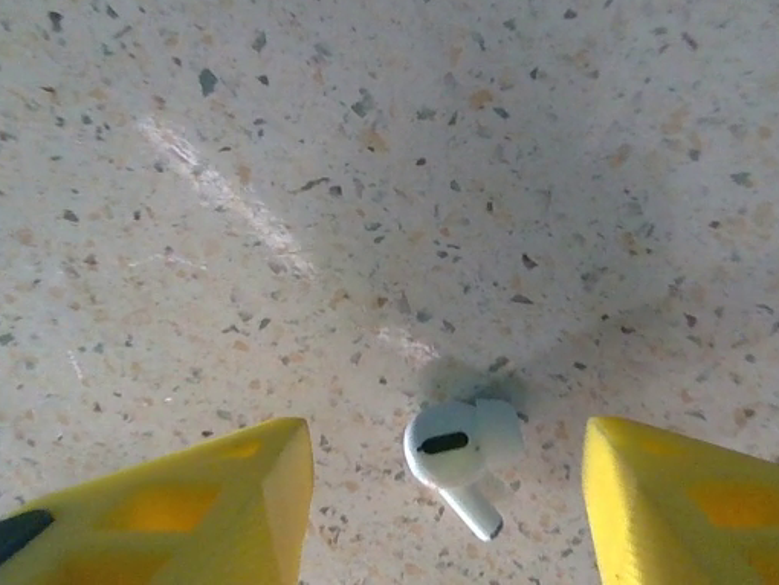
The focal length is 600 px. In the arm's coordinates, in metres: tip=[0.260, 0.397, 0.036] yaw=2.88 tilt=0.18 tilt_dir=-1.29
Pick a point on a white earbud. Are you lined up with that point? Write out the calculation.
White earbud: at (454, 439)
Where the gripper would land: (456, 368)
Error right in the picture ≈ -0.001 m
Error up in the picture ≈ -0.009 m
Picture right, in the arm's axes = (cos(yaw), sin(yaw)) = (cos(2.88), sin(2.88)) = (-0.966, 0.259)
Picture up, in the arm's axes = (-sin(yaw), cos(yaw)) = (-0.259, -0.966)
Move = error right × picture right + error up × picture up = -0.001 × (-0.966, 0.259) + (-0.009) × (-0.259, -0.966) = (0.003, 0.008) m
Goal = tip + move = (0.260, 0.397) + (0.003, 0.008) = (0.263, 0.405) m
Length of the move = √(0.003² + 0.008²) = 0.009 m
Lined up (within 0.02 m)? 0.009 < 0.02, so yes
